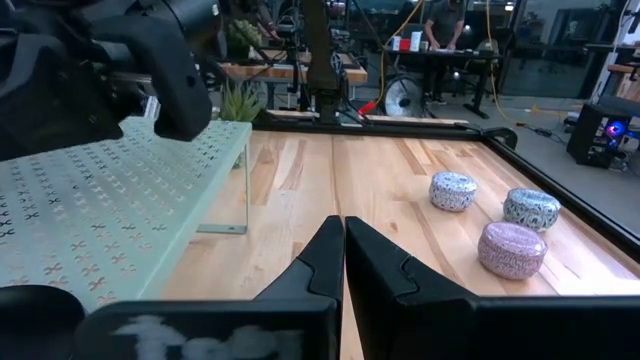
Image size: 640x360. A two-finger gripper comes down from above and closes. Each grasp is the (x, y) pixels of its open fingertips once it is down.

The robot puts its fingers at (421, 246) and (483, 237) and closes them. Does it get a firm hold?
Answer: No

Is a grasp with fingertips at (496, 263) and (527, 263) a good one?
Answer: No

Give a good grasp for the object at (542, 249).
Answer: [[468, 242], [550, 275]]

